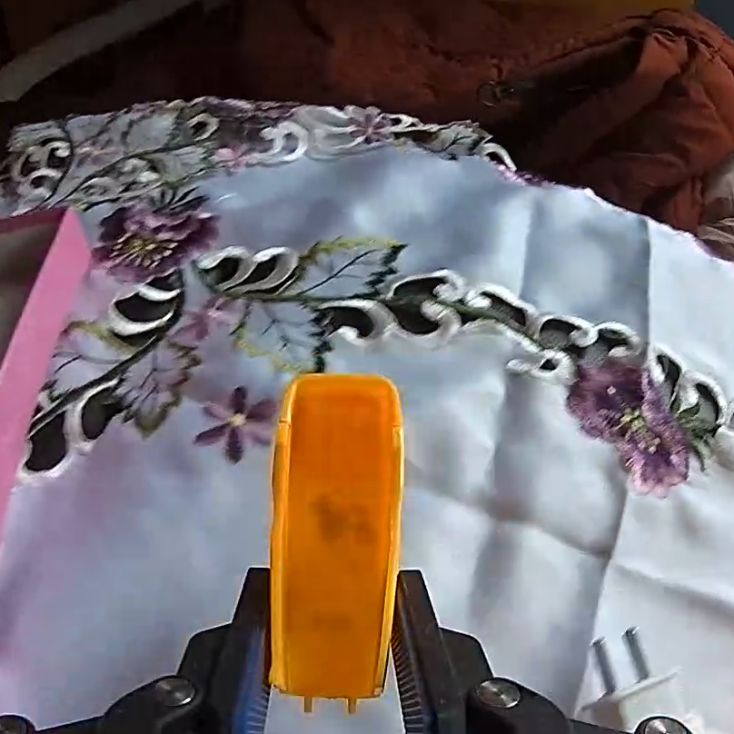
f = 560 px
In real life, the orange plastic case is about 0.070 meters long.
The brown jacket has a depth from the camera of 0.418 meters.
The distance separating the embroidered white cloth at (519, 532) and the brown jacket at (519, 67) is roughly 0.466 meters.
